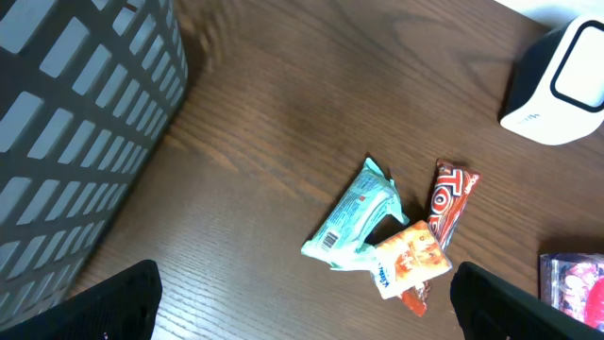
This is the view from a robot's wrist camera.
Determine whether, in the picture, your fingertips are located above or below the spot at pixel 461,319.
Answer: above
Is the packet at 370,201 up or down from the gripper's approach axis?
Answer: down
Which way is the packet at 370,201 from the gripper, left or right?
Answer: right
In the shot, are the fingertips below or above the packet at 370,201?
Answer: below
